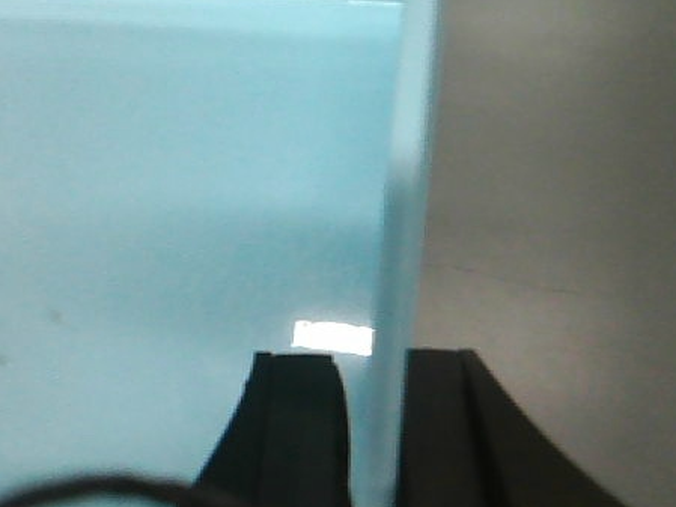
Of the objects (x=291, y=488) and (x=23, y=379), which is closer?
(x=291, y=488)

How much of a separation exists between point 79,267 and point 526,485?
0.154 metres

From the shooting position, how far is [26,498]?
0.201 meters

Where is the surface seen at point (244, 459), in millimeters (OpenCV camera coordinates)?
(-10, 23, 86)

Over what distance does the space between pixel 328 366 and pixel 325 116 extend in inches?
4.39

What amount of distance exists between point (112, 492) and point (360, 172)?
0.109m

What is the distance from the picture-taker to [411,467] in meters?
0.088

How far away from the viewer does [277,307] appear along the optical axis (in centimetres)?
20.2

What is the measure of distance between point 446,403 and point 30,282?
146 millimetres

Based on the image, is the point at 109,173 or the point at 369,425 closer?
the point at 369,425

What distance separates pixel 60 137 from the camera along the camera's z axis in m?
0.211

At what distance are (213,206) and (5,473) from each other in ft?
0.278

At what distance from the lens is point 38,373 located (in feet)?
0.665

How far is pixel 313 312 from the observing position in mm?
201

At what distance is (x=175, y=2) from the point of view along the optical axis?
210 mm

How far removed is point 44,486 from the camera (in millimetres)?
200

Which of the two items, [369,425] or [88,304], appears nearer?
[369,425]

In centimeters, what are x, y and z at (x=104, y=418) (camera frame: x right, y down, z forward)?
(-6.0, 4.2, 20.0)

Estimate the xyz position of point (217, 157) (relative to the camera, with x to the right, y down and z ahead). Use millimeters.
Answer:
(-33, -26, 205)

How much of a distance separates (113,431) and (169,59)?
10.0 cm

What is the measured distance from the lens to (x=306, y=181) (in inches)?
7.95
